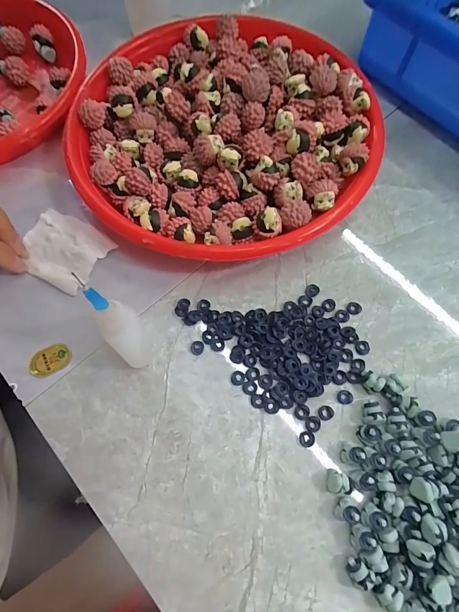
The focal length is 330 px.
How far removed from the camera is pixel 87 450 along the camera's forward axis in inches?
7.66

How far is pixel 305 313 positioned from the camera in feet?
0.735

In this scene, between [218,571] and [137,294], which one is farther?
[137,294]

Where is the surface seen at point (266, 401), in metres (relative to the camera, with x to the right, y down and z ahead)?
(0.023, 0.061, 0.204)

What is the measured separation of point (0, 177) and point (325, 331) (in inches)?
11.43

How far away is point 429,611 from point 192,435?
0.486 feet

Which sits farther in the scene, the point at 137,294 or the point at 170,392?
the point at 137,294

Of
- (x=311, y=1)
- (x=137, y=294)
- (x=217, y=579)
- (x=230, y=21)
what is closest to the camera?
(x=217, y=579)

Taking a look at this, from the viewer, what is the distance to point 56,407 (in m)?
0.203

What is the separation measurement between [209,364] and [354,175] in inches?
6.65

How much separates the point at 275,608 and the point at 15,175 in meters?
0.355

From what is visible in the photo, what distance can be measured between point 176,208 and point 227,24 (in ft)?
0.565

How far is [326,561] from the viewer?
17.5 centimetres

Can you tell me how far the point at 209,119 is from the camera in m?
0.254

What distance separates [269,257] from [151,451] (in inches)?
6.03

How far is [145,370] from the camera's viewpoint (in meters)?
0.212

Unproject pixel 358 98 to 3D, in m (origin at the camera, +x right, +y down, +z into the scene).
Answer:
(0.095, -0.153, 0.254)

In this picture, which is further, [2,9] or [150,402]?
[2,9]

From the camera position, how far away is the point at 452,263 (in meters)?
0.243

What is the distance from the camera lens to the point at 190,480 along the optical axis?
0.618 ft

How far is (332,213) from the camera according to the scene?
22.5 cm

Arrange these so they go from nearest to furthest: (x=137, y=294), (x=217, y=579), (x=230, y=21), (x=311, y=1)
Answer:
(x=217, y=579) → (x=137, y=294) → (x=230, y=21) → (x=311, y=1)

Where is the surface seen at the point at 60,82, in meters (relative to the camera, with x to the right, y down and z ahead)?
(-0.144, -0.189, 0.283)
